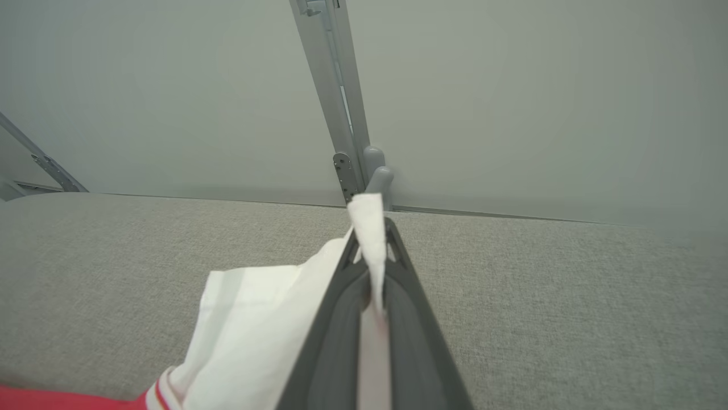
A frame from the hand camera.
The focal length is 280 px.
Question: Distance of the spot at (x=244, y=80) from the lens?
A. 42.7 cm
B. 93.3 cm
C. 138.0 cm
D. 63.1 cm
Answer: A.

Question: Distance of the spot at (x=582, y=28) from the lens?
A. 136.8 cm
B. 28.5 cm
C. 62.4 cm
Answer: B.

Question: Distance of the spot at (x=599, y=44) from the lens?
A. 53.0 cm
B. 29.1 cm
Answer: B.

Question: Distance of the spot at (x=141, y=62) from the lens?
A. 44.3 cm
B. 19.3 cm
C. 67.2 cm
D. 29.2 cm
Answer: A.

Question: Distance of the spot at (x=236, y=74) from the lens?
A. 42.3 cm
B. 125.4 cm
C. 72.8 cm
Answer: A.

Question: Distance of the spot at (x=608, y=70) from the lens?
A. 48.8 cm
B. 30.5 cm
C. 77.9 cm
D. 124.5 cm
Answer: B.

Question: Distance from camera to the spot at (x=134, y=28): does it exceed 30 cm?
A. No
B. Yes
Answer: B.

